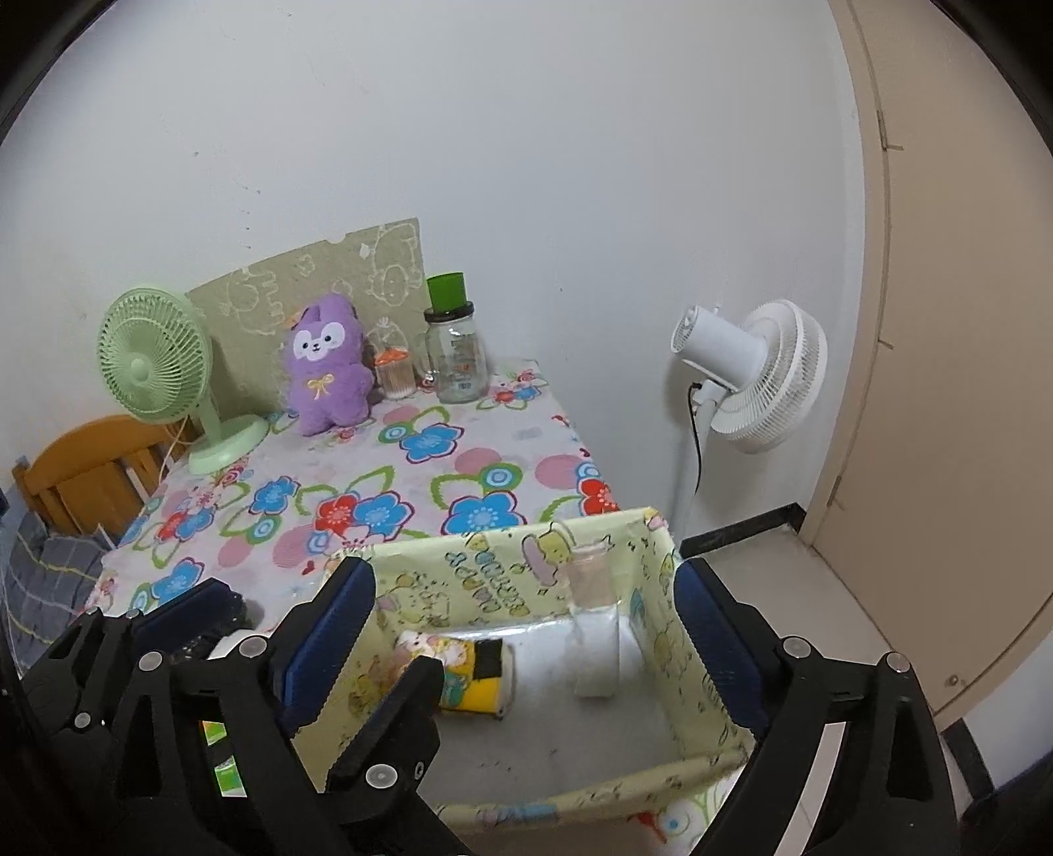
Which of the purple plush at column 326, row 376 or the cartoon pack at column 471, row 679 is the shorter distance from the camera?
cartoon pack
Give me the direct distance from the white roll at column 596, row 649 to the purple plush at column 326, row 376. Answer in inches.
20.8
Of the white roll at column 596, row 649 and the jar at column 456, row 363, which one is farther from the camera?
jar
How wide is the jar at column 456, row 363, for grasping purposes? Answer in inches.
3.0
